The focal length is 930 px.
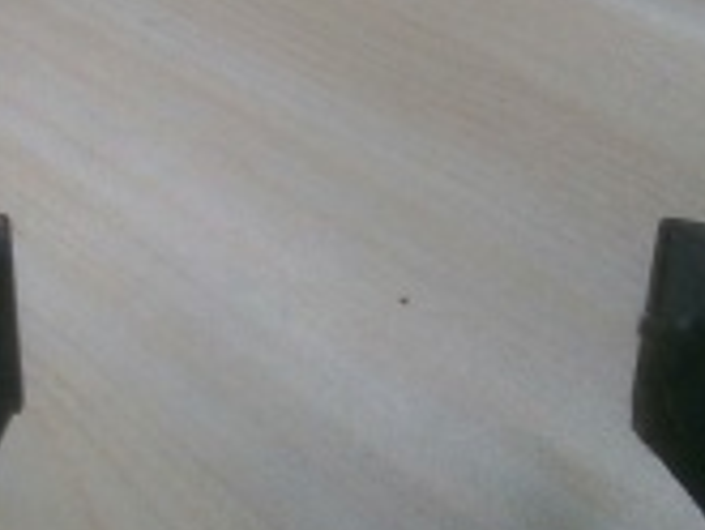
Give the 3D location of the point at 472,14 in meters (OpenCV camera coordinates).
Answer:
(0.022, -0.046, 0.172)

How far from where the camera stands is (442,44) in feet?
0.555

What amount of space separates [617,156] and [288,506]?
0.078 meters

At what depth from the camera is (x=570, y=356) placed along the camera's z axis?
5.59 inches

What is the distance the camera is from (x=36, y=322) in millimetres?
145

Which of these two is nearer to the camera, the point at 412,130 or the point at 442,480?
the point at 442,480

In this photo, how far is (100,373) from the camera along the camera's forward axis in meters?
0.141

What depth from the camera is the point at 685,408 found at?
0.299 feet

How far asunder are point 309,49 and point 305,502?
3.21 inches

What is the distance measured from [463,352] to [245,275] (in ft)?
0.117

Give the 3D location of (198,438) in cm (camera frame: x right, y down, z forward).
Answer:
(-2.3, 2.5, 13.7)

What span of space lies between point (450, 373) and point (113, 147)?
0.230 ft

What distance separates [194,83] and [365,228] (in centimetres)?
4.3

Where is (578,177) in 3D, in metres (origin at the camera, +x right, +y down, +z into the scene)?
(0.036, -0.014, 0.156)

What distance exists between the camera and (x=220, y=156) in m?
0.159

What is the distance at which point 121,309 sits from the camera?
0.479 feet

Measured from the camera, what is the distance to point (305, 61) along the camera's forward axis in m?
0.168

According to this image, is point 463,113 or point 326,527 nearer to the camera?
point 326,527

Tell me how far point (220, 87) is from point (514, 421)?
0.077 meters

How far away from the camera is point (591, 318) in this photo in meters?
0.145

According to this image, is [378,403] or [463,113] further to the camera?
[463,113]
